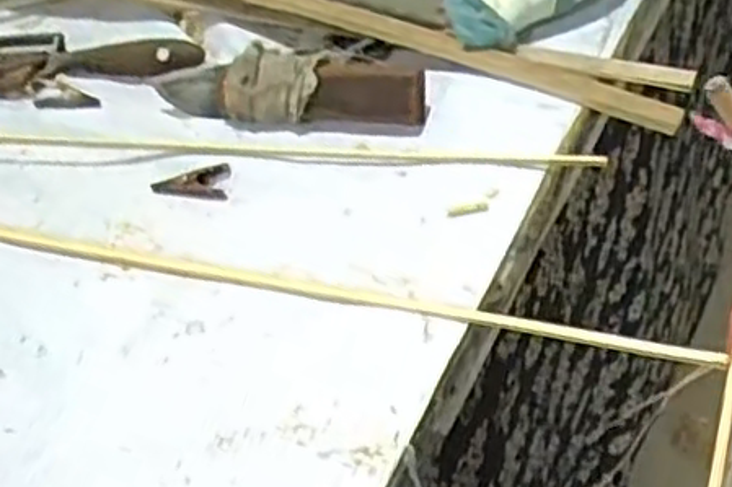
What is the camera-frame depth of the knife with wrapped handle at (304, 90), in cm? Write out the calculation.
Edge pixels: (153, 82), (425, 121)
Physical span across the view ≈ 14.3 cm
Apparent span = √((425 - 153)² + (121 - 82)²) = 275 px
Focal length ≈ 970 px
Distance = focal length · physical span / apparent span = 970 · 14.3 / 275 = 50.4 cm
